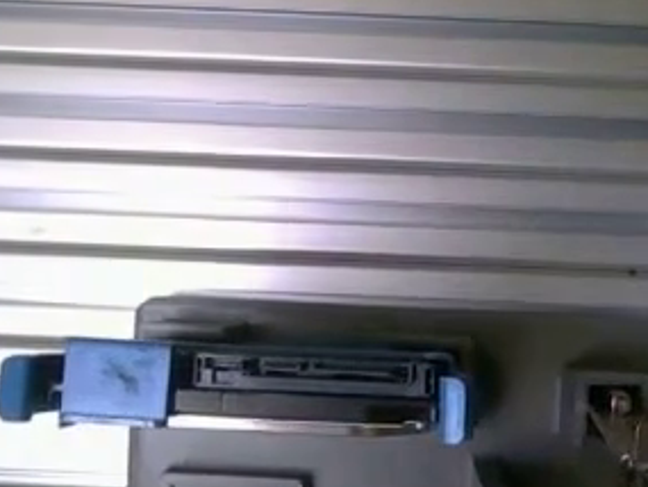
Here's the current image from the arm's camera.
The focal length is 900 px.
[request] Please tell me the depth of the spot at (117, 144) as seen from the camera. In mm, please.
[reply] Around 396 mm.
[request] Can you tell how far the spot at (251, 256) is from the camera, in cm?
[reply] Estimated at 38.5 cm.
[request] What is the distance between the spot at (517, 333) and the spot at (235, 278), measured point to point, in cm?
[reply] 12.0 cm
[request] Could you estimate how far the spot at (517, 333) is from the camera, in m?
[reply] Maybe 0.366 m.
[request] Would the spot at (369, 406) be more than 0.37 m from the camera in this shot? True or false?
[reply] false
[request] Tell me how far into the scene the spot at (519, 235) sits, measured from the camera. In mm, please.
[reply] About 373 mm from the camera.
